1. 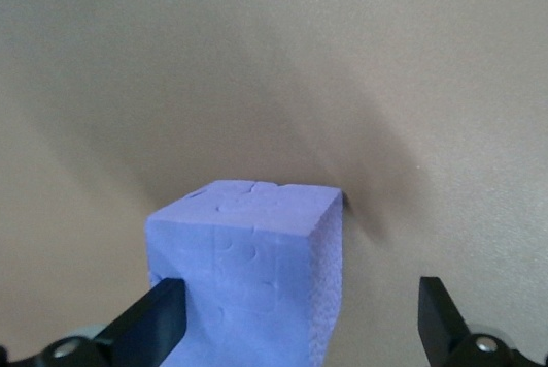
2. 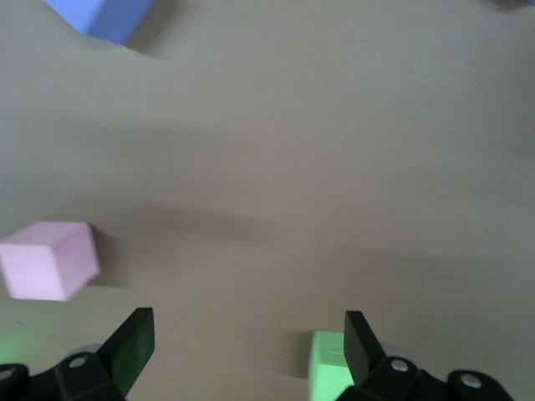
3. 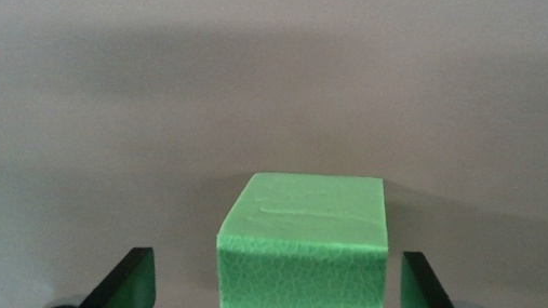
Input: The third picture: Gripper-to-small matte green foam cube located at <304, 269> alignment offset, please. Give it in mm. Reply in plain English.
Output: 10 mm right and 12 mm up to line up with the small matte green foam cube located at <304, 269>.
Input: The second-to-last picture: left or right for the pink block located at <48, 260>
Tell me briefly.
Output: My answer: left.
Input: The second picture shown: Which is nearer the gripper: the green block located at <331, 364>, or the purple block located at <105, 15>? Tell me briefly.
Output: The green block — that one's closer.
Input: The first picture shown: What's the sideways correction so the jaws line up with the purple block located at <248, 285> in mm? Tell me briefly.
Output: That's 17 mm left.
